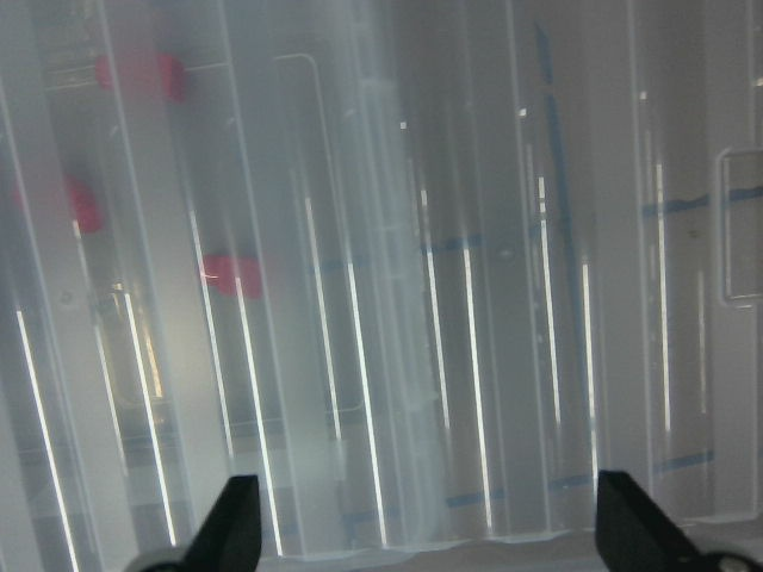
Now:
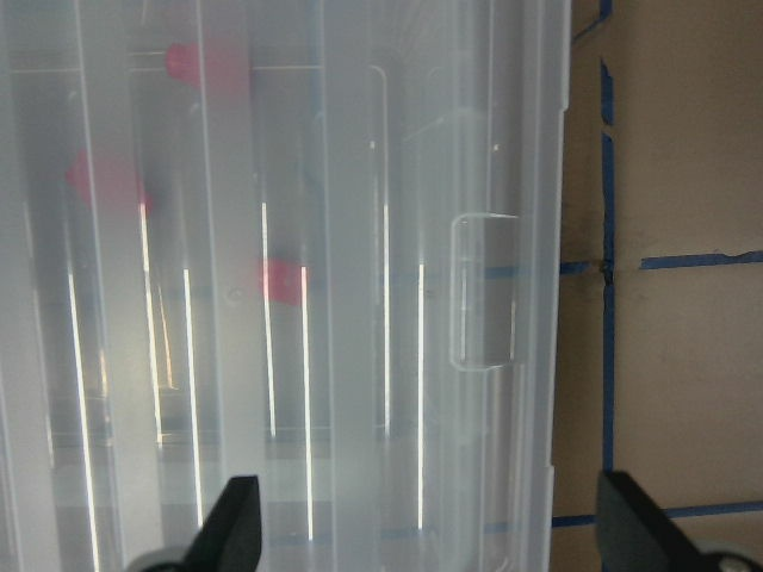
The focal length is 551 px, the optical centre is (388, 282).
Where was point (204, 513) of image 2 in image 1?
[176, 511]
